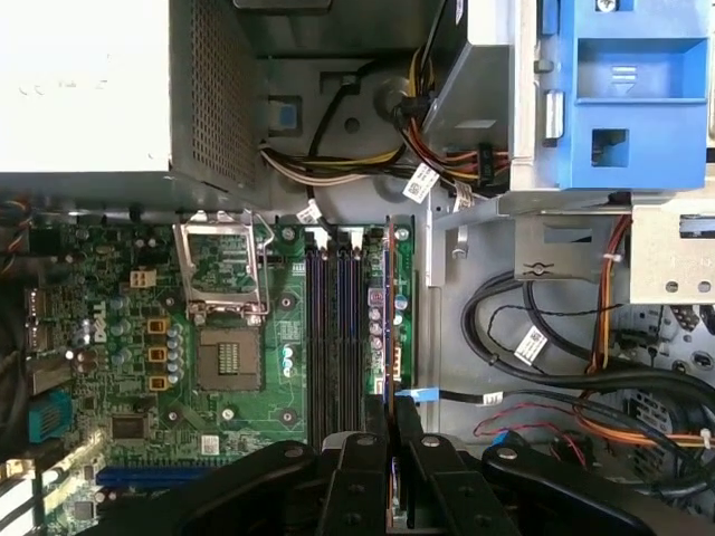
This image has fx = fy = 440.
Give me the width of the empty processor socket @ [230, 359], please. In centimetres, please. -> 4.0
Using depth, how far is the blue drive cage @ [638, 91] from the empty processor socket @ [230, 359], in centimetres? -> 25.2
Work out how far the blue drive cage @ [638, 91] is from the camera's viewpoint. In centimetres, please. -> 13.0
